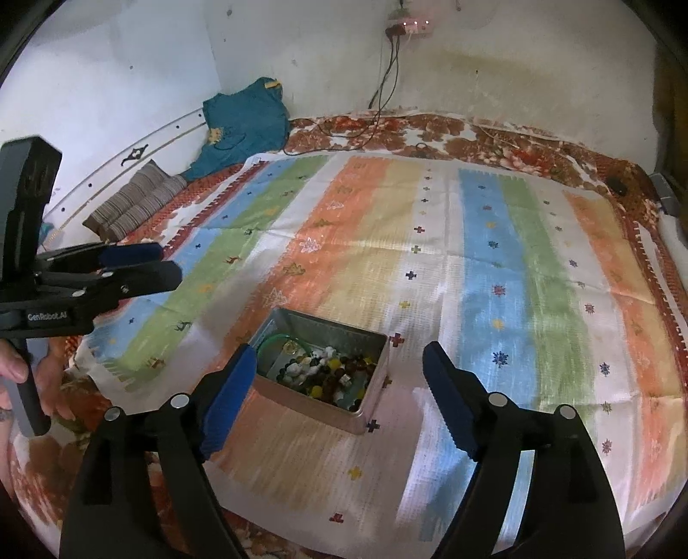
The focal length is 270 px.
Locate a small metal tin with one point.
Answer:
[300,404]

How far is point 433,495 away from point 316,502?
11.5cm

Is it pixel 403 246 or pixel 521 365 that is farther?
pixel 403 246

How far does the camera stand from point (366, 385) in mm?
286

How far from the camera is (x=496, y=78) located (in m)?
0.630

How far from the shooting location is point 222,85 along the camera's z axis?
3.324 ft

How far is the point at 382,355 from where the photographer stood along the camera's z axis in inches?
9.65

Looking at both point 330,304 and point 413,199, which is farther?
point 413,199

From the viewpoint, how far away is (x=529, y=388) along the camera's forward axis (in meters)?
0.247

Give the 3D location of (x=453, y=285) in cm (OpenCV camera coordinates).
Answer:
(16.7, 0.6, 37.6)

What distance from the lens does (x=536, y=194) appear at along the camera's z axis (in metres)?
0.542

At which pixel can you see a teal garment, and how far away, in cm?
(241, 125), 91.5 cm

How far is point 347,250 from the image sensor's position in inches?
18.14

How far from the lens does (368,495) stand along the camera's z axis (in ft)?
0.635

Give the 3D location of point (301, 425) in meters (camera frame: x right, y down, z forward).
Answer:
(-0.047, 0.160, 0.260)

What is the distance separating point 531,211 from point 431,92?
2.108 feet

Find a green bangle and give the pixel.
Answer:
(280, 341)

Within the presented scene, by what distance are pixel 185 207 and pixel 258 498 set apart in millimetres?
799

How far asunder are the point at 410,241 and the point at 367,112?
0.805 meters

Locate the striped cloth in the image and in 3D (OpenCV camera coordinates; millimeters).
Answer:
(473, 267), at (210, -23, 393)

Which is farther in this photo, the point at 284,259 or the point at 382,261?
the point at 284,259
